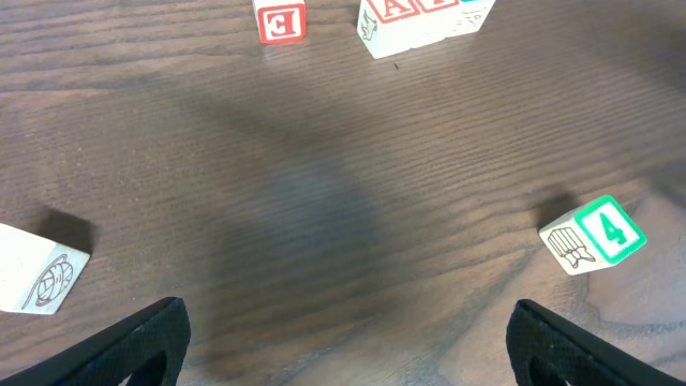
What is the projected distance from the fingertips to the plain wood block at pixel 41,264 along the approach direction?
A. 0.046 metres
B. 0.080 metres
A. 0.046 metres
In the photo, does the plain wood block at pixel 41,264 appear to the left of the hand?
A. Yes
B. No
A. Yes
